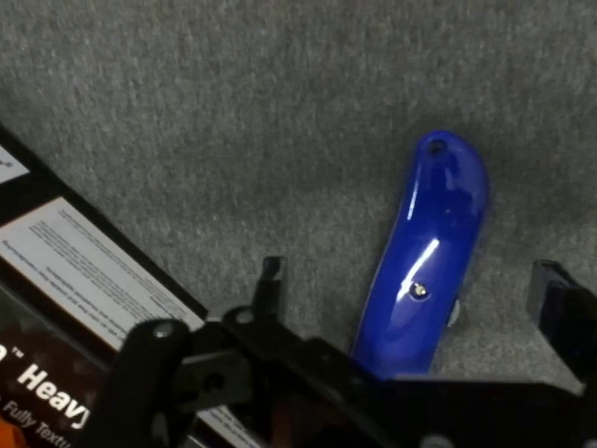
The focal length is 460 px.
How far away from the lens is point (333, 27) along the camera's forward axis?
0.155 meters

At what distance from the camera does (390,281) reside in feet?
0.574

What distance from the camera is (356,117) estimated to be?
16.4cm

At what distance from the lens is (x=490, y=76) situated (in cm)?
15.3

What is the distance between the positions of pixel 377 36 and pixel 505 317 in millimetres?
121

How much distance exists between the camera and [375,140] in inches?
6.53

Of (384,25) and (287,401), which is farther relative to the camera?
(384,25)

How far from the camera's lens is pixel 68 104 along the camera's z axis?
17.8 centimetres

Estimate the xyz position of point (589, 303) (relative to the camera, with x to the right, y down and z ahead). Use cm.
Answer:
(8.2, 2.2, 12.3)

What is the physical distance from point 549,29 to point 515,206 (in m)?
0.061

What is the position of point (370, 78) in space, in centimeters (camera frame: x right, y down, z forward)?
(2.5, -5.1, 15.9)

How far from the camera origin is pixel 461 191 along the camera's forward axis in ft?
0.508

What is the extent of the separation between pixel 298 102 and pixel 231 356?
0.094 meters

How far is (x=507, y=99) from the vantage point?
0.506 ft

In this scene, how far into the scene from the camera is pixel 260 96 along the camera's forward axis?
16.6cm

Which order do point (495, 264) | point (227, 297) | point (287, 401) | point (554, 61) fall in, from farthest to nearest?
point (227, 297) > point (495, 264) > point (554, 61) > point (287, 401)

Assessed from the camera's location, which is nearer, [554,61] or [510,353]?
[554,61]

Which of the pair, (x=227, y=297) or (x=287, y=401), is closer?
(x=287, y=401)

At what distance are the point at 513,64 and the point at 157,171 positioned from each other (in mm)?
136

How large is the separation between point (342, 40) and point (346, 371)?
4.50 inches

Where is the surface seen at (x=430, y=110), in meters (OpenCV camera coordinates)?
(0.047, -0.040, 0.159)

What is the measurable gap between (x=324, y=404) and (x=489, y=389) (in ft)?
0.117

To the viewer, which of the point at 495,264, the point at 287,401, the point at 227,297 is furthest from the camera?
the point at 227,297
